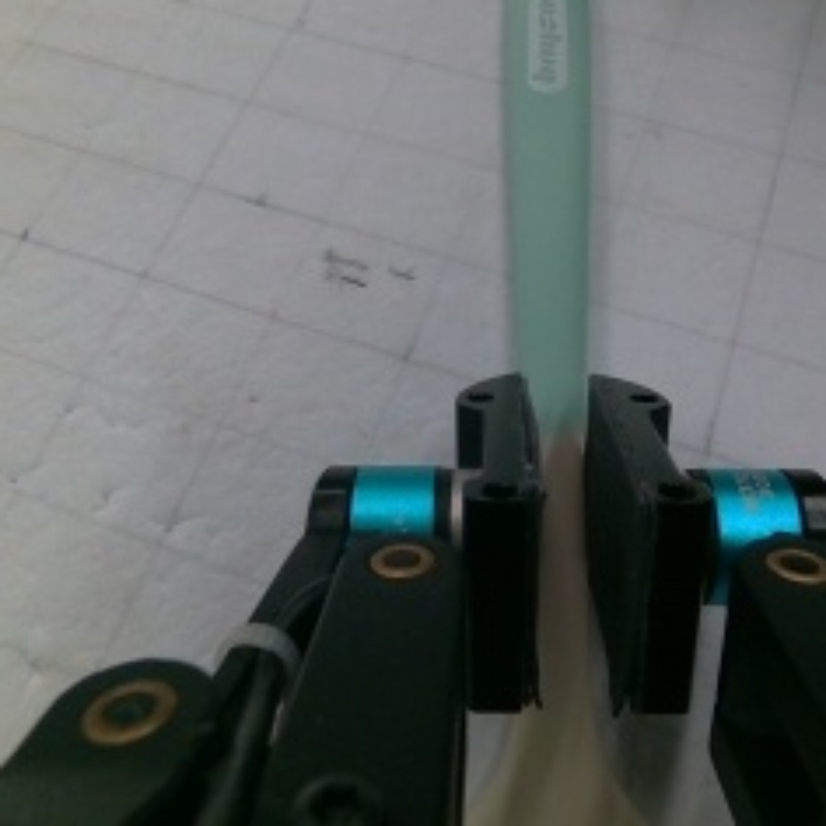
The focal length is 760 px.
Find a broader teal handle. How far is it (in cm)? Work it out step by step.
Pixel: (530, 145)
Edges: (509, 211), (589, 211)
Apparent span = 589 - 509 = 80 px
True span ≈ 1.3 cm
Depth = focal length * true span / apparent span = 760 * 1.3 / 80 = 12.3 cm
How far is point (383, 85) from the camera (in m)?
0.139
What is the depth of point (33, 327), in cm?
12.1
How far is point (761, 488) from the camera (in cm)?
7.6
